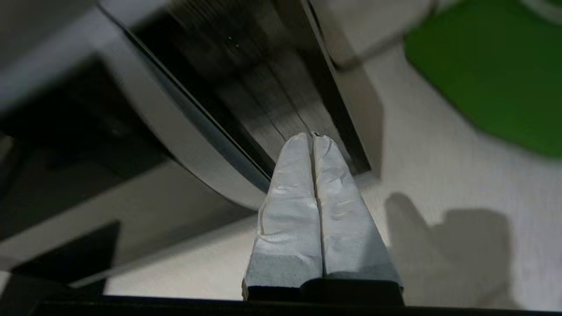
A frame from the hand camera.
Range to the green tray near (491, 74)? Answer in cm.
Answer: approx. 34.6 centimetres
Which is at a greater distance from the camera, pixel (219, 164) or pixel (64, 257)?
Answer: pixel (64, 257)
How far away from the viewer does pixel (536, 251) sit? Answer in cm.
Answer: approx. 24.7 centimetres
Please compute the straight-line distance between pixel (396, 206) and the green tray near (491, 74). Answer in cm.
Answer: approx. 20.5 centimetres
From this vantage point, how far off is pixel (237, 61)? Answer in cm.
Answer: approx. 18.4 centimetres
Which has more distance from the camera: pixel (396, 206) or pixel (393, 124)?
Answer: pixel (393, 124)
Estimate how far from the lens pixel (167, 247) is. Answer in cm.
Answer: approx. 38.9 centimetres
